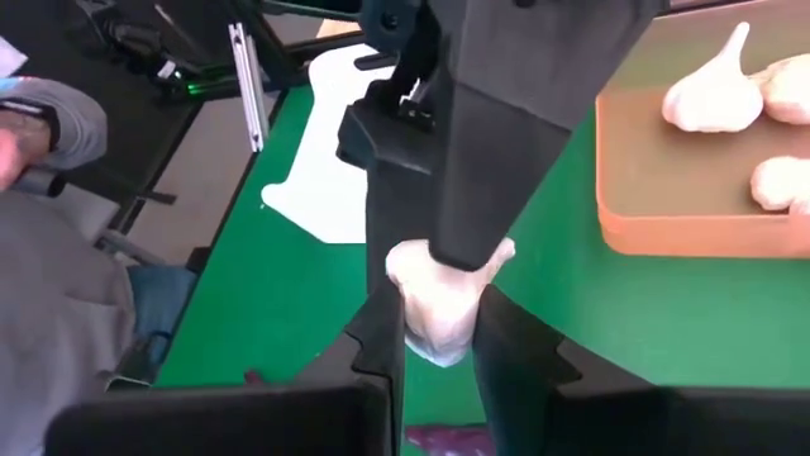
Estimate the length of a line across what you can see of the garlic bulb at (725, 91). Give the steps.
Actual size ≈ 5.5 cm
Edge pixels: (702, 67), (753, 121)
Apparent size = √((753 - 702)² + (121 - 67)²) = 74 px
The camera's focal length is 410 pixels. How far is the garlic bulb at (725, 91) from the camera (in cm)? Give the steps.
Distance = focal length · actual size / apparent size = 410 · 5.5 / 74 = 30.5 cm
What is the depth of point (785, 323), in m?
0.253
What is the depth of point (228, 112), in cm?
215.1
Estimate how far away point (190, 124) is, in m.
2.210
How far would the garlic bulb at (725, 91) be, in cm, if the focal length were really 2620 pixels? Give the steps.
Distance = focal length · actual size / apparent size = 2620 · 5.5 / 74 = 194.7 cm
